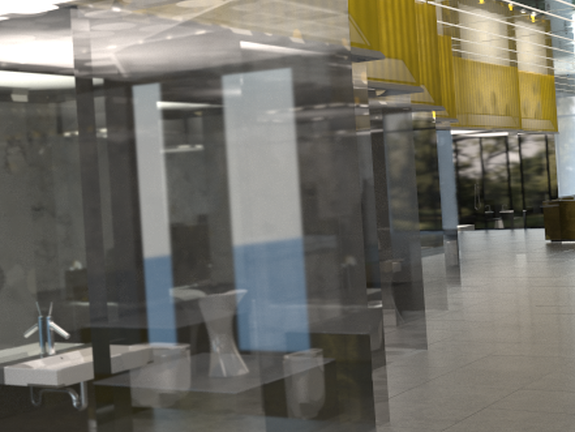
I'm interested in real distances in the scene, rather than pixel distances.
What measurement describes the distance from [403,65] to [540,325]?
5437 mm

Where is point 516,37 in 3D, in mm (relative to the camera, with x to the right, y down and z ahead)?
(5540, -4418, 28347)

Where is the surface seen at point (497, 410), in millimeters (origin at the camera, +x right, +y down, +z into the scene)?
(2208, 2095, 12575)

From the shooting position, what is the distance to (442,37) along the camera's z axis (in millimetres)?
26691

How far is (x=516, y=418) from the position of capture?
12141 millimetres

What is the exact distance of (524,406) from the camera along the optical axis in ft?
41.8

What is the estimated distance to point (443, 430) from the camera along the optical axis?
11696mm

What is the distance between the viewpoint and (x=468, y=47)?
97.9 feet

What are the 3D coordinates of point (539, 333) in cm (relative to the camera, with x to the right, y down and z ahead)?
(389, 184, 1844)

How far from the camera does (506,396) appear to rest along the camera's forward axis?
43.8 ft

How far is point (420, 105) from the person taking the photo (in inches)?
835

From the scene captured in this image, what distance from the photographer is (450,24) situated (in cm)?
2514

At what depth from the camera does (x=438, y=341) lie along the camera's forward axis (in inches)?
710
